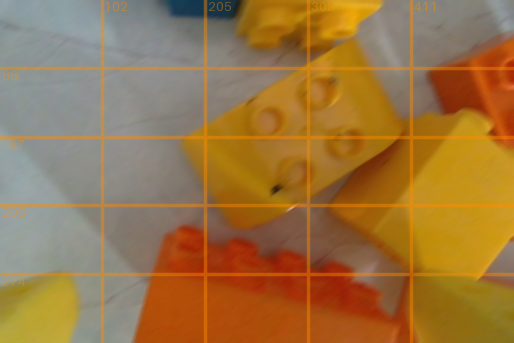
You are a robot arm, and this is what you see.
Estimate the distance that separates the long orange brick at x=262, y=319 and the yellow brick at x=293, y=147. 43 millimetres
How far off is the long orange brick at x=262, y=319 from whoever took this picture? 84 millimetres
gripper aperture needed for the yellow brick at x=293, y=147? 31 millimetres
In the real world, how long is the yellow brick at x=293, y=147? 57 millimetres
